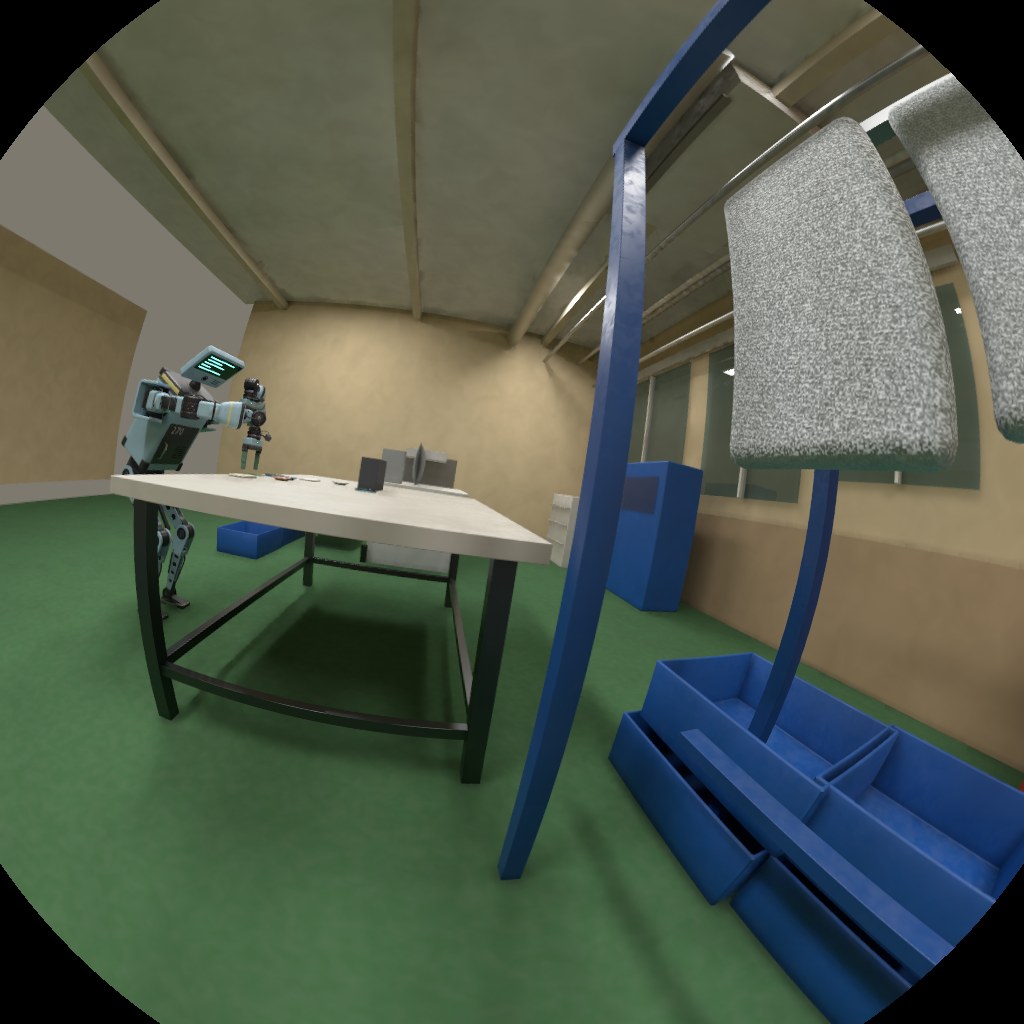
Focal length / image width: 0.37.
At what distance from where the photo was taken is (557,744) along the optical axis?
0.56 m

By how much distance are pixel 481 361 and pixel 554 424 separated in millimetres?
1618

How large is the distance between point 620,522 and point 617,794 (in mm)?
3151

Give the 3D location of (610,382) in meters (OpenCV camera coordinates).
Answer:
(0.147, -0.193, 0.523)

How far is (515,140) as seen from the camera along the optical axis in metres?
1.89

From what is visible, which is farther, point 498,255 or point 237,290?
point 237,290

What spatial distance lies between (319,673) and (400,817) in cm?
84.3

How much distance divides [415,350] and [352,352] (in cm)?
106.6

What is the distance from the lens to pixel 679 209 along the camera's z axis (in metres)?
2.04

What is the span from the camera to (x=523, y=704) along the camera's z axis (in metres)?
1.49

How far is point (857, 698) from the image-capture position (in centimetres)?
143.6

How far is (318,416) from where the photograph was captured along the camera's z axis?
5.39m

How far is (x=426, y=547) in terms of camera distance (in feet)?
2.64

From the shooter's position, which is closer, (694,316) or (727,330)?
(727,330)

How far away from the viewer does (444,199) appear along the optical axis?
8.946 feet

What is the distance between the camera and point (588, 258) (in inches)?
137.71

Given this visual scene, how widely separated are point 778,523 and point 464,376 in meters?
4.96

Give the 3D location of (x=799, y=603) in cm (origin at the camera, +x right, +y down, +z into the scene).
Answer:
(68.7, 21.9, 69.2)

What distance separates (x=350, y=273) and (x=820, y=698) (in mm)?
6244

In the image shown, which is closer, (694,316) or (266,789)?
(266,789)

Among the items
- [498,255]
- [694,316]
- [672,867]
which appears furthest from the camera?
[694,316]

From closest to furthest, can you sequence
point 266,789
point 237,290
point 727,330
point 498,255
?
1. point 266,789
2. point 727,330
3. point 498,255
4. point 237,290

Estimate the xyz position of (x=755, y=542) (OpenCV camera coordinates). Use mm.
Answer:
(2179, 273, 2857)
